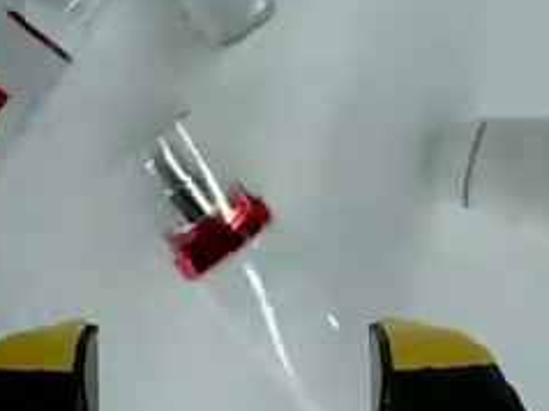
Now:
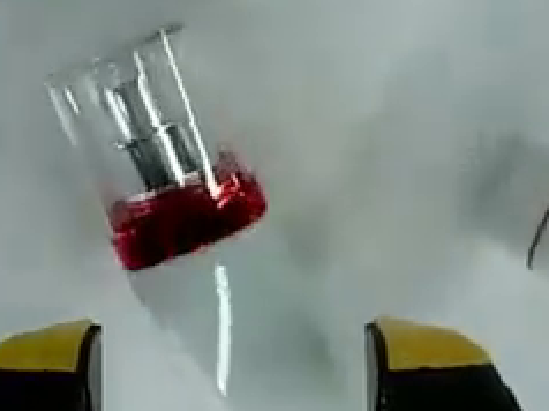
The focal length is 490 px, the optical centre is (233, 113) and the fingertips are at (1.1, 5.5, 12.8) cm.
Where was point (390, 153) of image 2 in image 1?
[352, 155]
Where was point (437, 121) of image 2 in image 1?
[378, 123]
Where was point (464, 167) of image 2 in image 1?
[413, 150]
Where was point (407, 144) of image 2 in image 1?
[363, 146]
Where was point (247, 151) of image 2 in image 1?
[249, 181]
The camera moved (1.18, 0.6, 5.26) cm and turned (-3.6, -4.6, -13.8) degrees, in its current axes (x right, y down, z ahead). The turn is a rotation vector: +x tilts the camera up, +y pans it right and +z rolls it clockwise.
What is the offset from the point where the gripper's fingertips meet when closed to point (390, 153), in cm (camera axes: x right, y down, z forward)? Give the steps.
In image 1: (352, 155)
Lens distortion: too large to triangulate
Estimated depth ≈ 14.4 cm
Right of the camera ≈ 4.8 cm
Down from the camera ≈ 1.2 cm
From the fingertips = (right, down, depth) - fingertips = (4.8, 1.2, 14.4) - (1.1, 5.5, 12.8) = (3.7, -4.3, 1.6) cm
Between the fingers? no
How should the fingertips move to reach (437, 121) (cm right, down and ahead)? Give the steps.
In image 1: (378, 123)
Lens distortion: too large to triangulate
Estimated depth ≈ 14.4 cm
Right of the camera ≈ 6.4 cm
Down from the camera ≈ 0.2 cm
From the fingertips = (right, down, depth) - fingertips = (6.4, 0.2, 14.4) - (1.1, 5.5, 12.8) = (5.3, -5.3, 1.6) cm
Between the fingers? no
